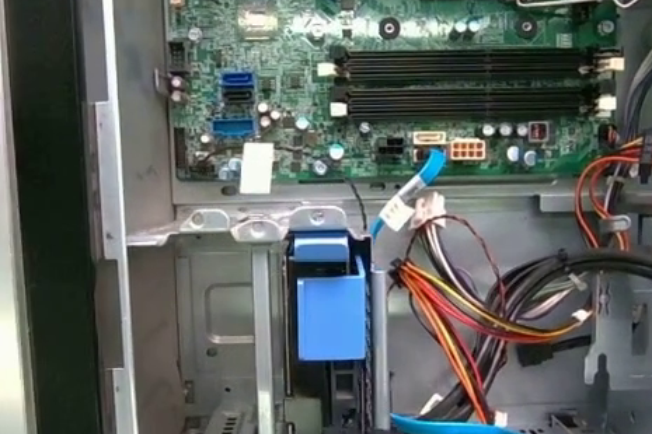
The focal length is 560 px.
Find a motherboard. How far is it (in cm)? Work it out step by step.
Pixel: (352, 34)
Opposite edges: (167, 39), (616, 39)
Size in the image = 616 - 167 = 449 px
Actual size ~ 24.2 cm
Depth = focal length * actual size / size in the image = 560 * 24.2 / 449 = 30.2 cm
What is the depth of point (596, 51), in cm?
28.6
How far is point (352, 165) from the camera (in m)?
0.30
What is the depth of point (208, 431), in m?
0.29
